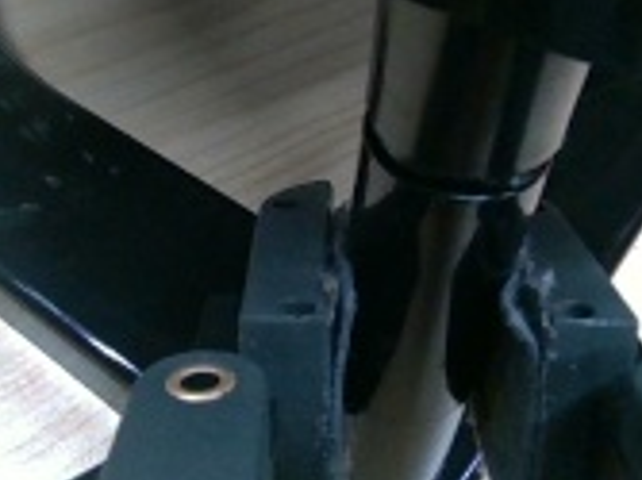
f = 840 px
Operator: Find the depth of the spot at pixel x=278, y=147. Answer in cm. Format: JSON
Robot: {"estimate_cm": 17.4}
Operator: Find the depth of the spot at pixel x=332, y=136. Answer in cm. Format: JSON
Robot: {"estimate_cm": 17.8}
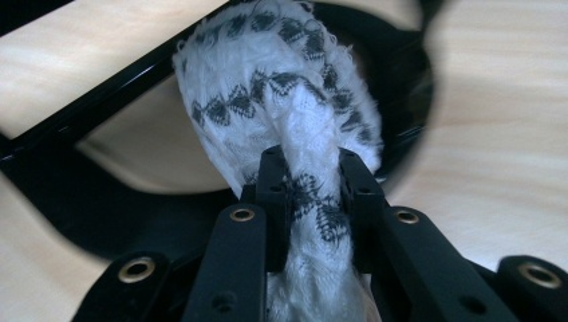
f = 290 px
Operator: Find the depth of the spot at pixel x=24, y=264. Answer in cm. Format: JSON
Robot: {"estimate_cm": 14.4}
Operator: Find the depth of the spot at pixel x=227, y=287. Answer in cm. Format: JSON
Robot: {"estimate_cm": 5.2}
